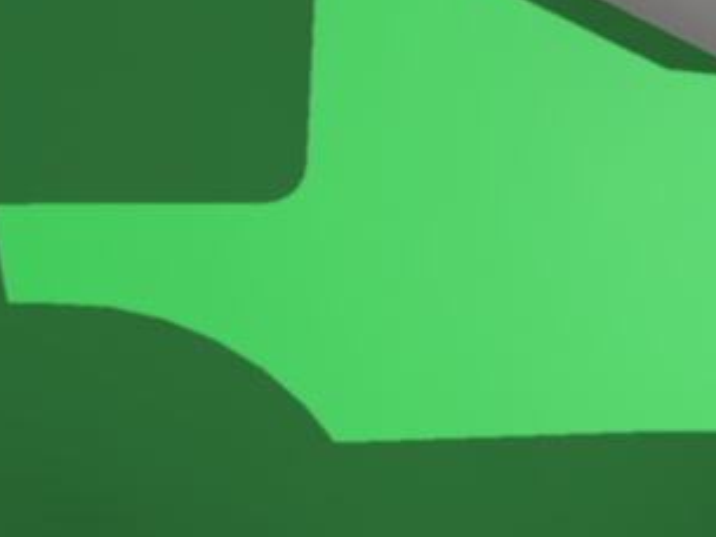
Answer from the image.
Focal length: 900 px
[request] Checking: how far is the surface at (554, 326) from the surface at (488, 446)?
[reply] around 1.7cm
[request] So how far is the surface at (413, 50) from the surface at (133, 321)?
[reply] around 4.5cm
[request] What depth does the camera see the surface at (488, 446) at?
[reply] around 10.7cm
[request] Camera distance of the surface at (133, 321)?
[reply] around 11.0cm
